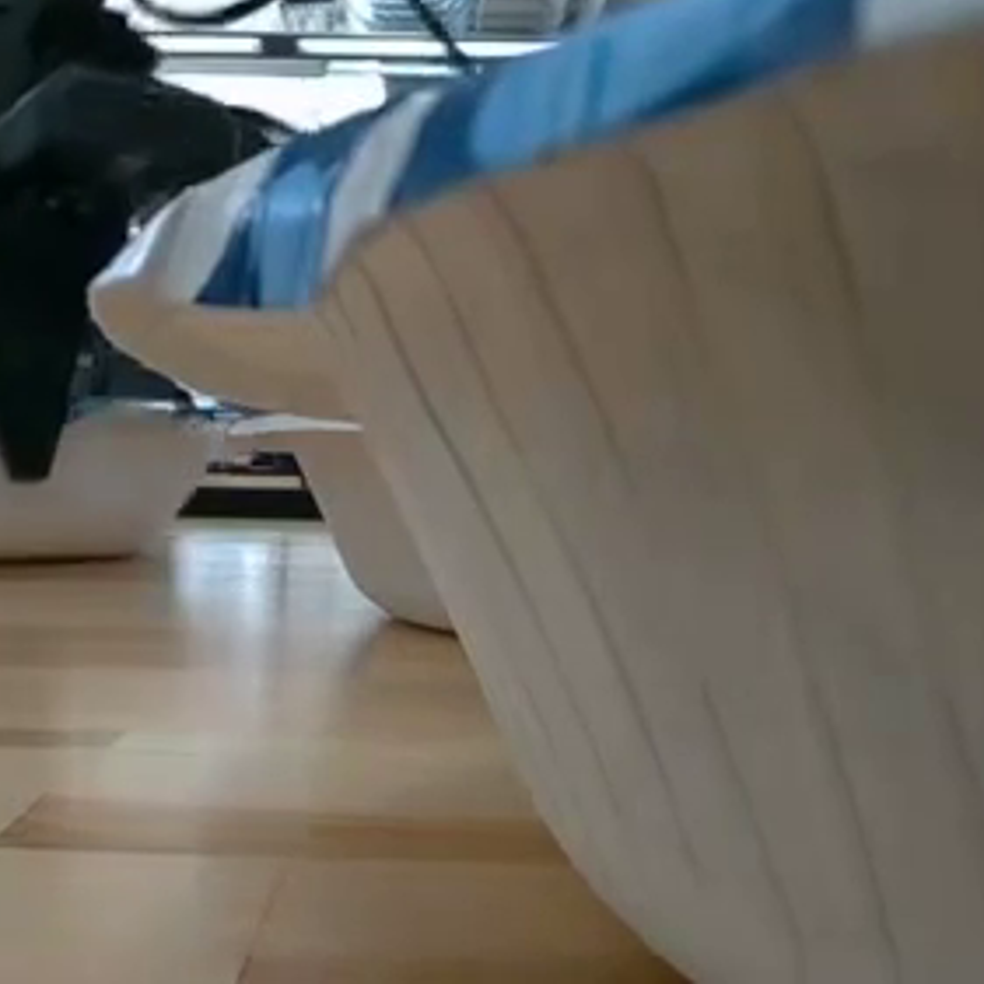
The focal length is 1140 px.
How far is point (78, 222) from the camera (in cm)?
32.9
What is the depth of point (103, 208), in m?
0.335
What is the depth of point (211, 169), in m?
0.293
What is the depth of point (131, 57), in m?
0.360
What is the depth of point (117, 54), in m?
0.359
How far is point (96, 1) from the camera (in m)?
0.356
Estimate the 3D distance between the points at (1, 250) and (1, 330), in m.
0.024
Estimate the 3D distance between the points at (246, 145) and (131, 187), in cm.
5.7
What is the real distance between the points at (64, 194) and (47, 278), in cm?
3.3
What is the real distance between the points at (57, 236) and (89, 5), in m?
0.080
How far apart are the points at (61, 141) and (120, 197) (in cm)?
7.1
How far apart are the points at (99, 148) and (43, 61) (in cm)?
8.1
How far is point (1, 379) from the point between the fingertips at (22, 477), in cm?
3.3
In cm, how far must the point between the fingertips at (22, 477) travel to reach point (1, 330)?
4.7
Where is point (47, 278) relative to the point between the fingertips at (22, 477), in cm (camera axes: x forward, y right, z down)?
-0.3, 0.8, -6.0
